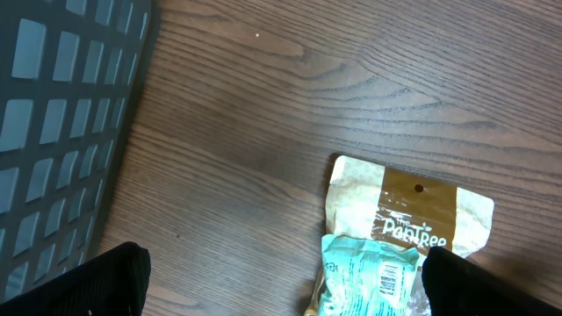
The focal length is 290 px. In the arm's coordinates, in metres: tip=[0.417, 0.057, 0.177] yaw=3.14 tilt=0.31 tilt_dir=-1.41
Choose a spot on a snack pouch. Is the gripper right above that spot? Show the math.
Snack pouch: at (370, 270)
Spot straight below the gripper: (291, 165)
Gap right in the picture ≈ 0.068 m
Gap up in the picture ≈ -0.079 m
Picture right, in the arm's axes = (cos(yaw), sin(yaw)) = (cos(3.14), sin(3.14)) = (-1.000, 0.002)
Picture up, in the arm's axes = (-sin(yaw), cos(yaw)) = (-0.002, -1.000)
Move = gap right * picture right + gap up * picture up = 0.068 * (-1.000, 0.002) + (-0.079) * (-0.002, -1.000) = (-0.068, 0.079) m
Target = tip + move = (0.417, 0.057) + (-0.068, 0.079) = (0.349, 0.136) m
Length of the move = sqrt((-0.068)^2 + 0.079^2) = 0.104 m
Lined up (within 0.02 m)? 0.104 >= 0.02, so no
